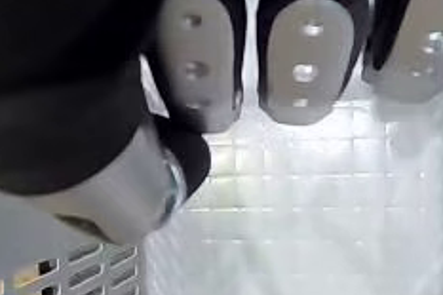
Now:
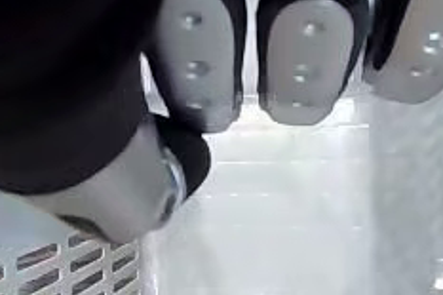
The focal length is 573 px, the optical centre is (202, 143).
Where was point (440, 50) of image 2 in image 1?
on the gripper
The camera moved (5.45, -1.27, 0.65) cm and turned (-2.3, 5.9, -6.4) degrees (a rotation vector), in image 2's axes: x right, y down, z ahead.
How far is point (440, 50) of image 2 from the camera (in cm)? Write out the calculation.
In image 1: it moves with the camera, so can't triangulate
Depth by eye ≈ 8.4 cm
